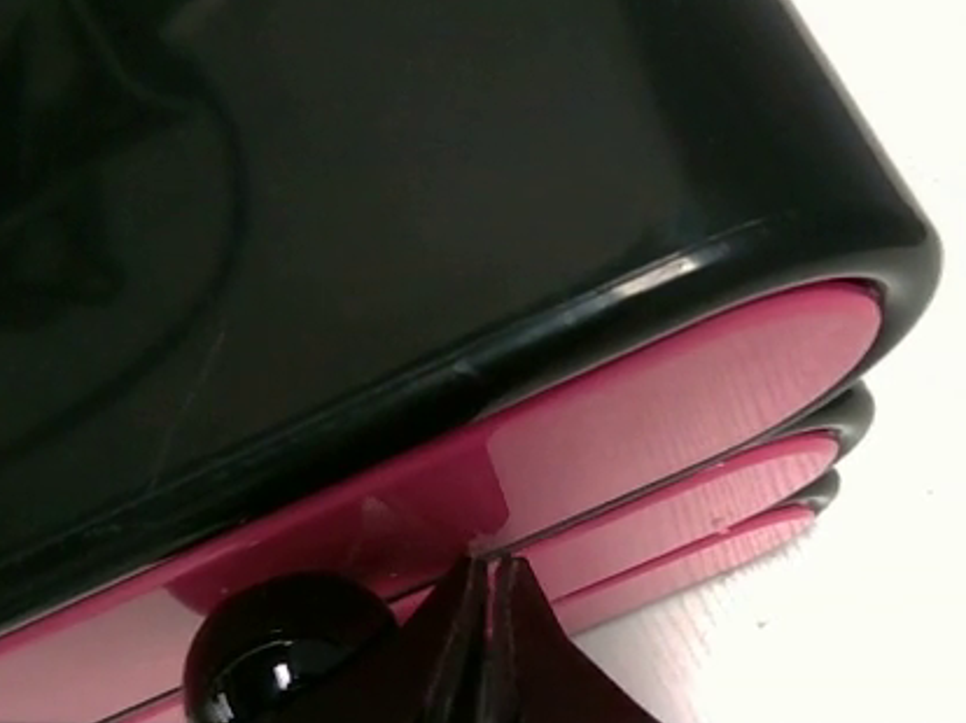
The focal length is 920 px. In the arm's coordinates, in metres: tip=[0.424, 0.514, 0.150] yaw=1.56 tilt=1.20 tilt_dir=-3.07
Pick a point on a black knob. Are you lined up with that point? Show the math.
Black knob: pixel (278, 663)
Going straight down, the gripper lands at: (491, 579)
Offset right in the image ~ -0.019 m
Offset up in the image ~ -0.017 m
Image right, in the arm's axes = (cos(yaw), sin(yaw)) = (cos(1.56), sin(1.56)) = (0.011, 1.000)
Image up, in the arm's axes = (-sin(yaw), cos(yaw)) = (-1.000, 0.011)
Move = offset right * image right + offset up * image up = -0.019 * (0.011, 1.000) + (-0.017) * (-1.000, 0.011) = (0.017, -0.019) m
Goal = tip + move = (0.424, 0.514) + (0.017, -0.019) = (0.441, 0.495) m
Distance to move = sqrt(0.017**2 + (-0.019)**2) = 0.025 m
Lined up (within 0.02 m)? 0.025 >= 0.02, so no
